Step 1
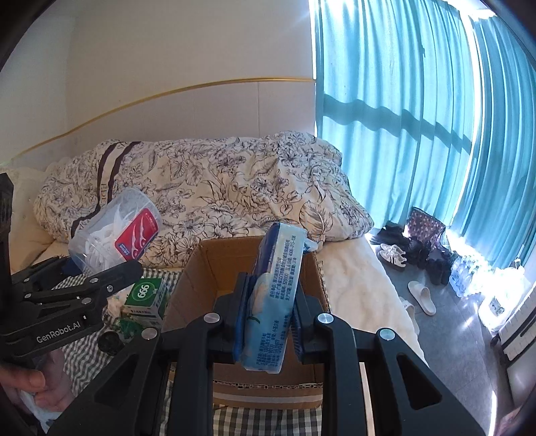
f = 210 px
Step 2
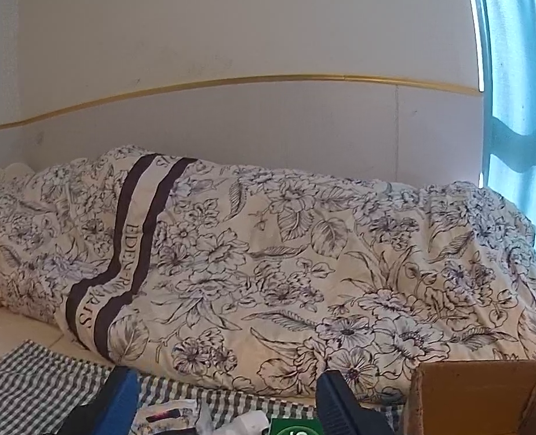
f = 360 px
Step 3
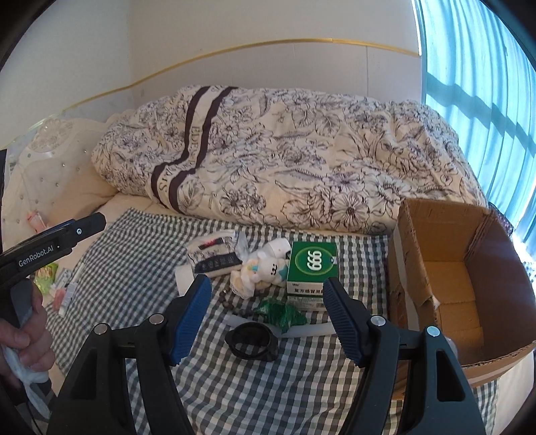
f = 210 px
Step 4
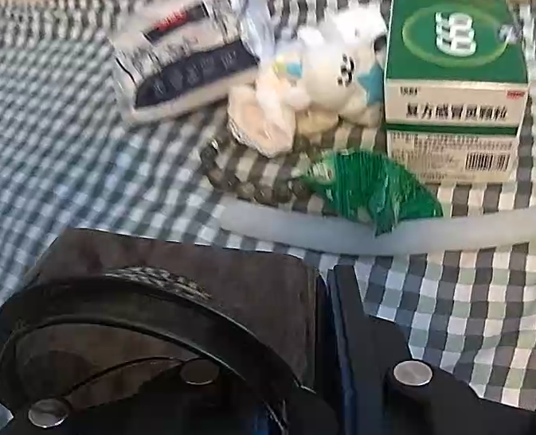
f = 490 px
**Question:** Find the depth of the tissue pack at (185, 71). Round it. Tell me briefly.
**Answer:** It's about 34 cm away.

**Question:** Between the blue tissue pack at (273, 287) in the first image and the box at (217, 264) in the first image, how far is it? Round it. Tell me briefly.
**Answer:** 35 cm or so.

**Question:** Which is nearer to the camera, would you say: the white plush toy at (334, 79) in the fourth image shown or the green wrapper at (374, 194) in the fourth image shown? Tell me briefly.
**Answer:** Should be the green wrapper.

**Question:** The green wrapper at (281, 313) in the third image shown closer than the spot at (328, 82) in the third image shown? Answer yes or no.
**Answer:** Yes

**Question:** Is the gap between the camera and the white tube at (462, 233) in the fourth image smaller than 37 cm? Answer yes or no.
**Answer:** Yes

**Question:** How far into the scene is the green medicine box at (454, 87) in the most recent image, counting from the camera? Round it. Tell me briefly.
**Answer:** Around 22 cm.

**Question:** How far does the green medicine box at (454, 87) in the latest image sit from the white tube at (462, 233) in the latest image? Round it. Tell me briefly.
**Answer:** Around 8 cm, point to point.

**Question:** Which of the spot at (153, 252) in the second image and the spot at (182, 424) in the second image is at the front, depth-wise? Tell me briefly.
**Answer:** The spot at (182, 424) in the second image.

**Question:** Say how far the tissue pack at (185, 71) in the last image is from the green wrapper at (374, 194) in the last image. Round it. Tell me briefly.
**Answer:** I get 18 cm.

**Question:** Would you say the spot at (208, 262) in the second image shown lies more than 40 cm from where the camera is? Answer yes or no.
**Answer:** Yes

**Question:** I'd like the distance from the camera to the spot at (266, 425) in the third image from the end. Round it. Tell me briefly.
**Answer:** Around 45 cm.

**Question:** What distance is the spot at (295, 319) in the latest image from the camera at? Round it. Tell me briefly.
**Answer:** It's about 10 cm away.

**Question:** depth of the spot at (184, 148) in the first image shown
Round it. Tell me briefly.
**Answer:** Its depth is about 79 cm.

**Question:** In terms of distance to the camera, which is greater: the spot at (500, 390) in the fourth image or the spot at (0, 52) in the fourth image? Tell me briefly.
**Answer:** Probably the spot at (0, 52) in the fourth image.

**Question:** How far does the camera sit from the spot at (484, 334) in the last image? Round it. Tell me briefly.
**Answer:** Roughly 22 cm.

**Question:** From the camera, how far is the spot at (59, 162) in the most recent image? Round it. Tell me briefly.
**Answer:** The camera is 37 cm from the spot at (59, 162) in the most recent image.

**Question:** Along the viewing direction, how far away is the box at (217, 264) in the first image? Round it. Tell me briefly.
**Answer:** Roughly 42 cm.

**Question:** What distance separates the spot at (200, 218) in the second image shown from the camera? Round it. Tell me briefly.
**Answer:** I'd estimate 87 cm.

